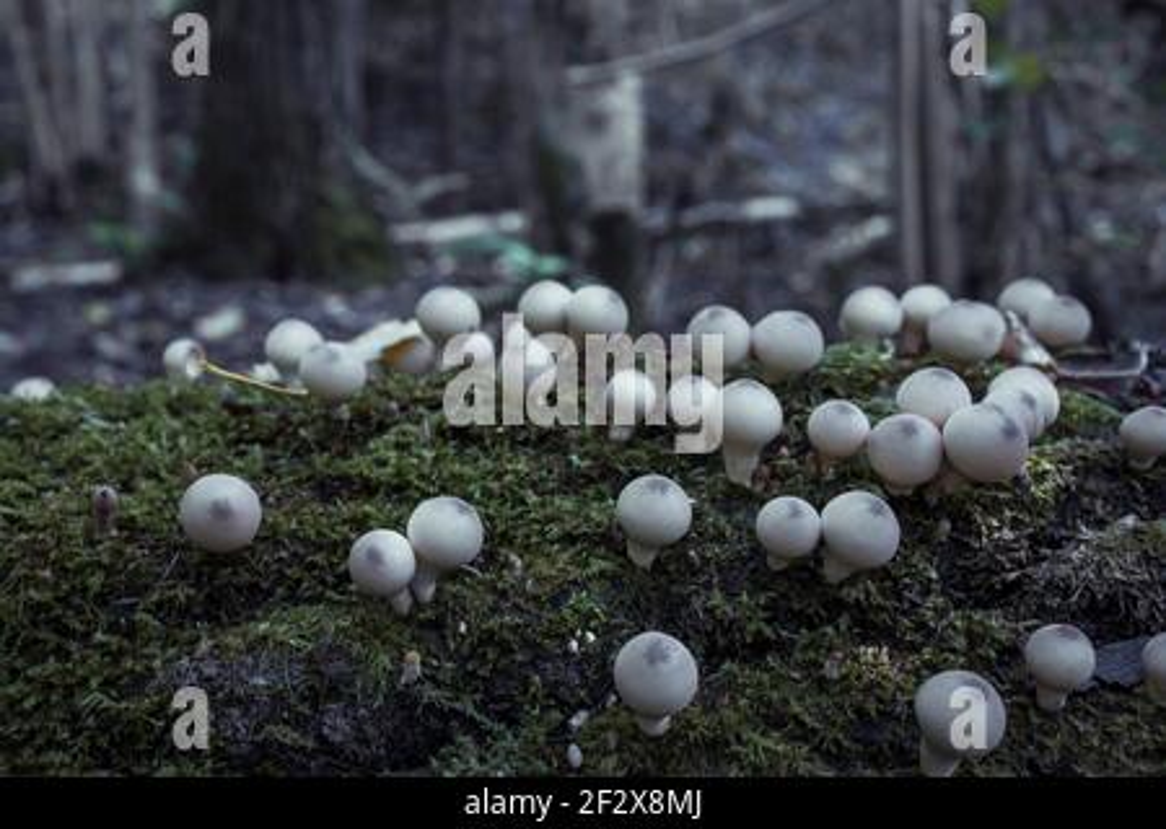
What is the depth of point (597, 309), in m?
0.687
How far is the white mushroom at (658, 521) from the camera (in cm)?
59.4
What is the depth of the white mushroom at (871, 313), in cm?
73.4
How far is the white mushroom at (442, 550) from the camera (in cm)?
58.8
